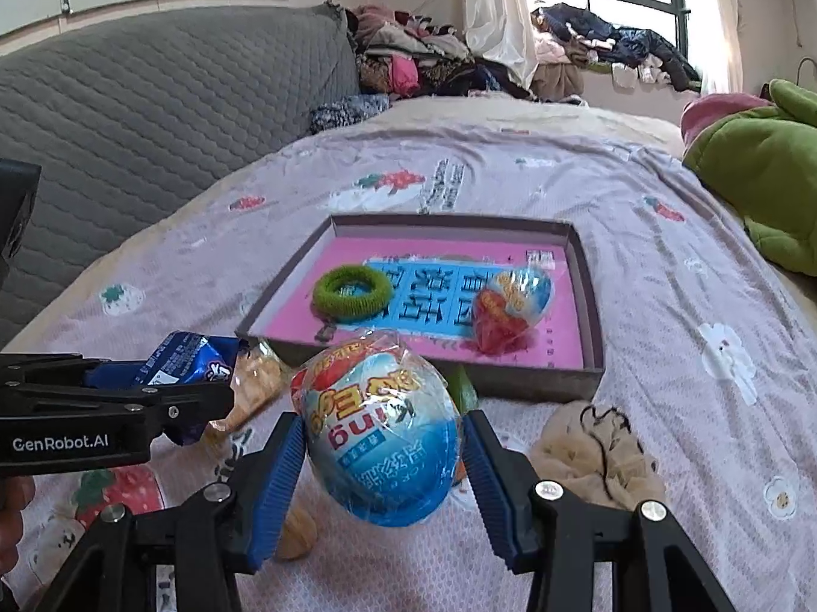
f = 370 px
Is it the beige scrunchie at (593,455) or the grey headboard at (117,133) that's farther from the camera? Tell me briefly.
Probably the grey headboard.
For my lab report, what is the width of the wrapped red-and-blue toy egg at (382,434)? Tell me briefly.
Looks like 4.8 centimetres.
